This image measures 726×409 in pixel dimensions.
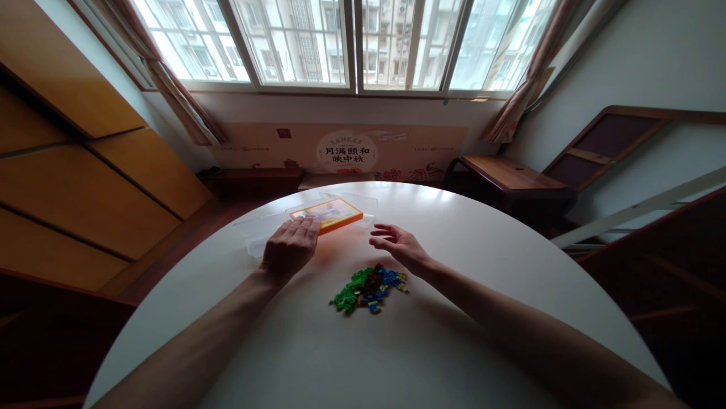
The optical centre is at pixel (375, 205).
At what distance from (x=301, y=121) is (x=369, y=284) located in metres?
1.775

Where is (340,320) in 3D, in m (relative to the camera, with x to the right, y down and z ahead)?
(-0.053, 0.228, 0.271)

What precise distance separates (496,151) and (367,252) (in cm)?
216.5

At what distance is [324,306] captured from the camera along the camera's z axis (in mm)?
290

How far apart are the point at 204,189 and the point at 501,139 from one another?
2.718 m

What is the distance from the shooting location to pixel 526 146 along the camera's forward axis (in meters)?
1.603

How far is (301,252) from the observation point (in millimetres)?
292

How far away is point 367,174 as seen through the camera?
1987 mm

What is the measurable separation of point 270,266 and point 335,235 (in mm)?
164

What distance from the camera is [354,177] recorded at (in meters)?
1.972

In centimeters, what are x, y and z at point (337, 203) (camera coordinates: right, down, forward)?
(-8.9, -0.7, 42.4)

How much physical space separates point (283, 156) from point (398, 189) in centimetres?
141.6

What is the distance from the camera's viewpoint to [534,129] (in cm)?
153.9

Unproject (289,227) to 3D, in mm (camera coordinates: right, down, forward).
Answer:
(-155, 52, 325)

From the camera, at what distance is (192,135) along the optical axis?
1.364m

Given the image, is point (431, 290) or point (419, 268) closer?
point (419, 268)

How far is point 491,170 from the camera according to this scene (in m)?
1.433

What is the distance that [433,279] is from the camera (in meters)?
0.277

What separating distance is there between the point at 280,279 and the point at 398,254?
0.628 ft
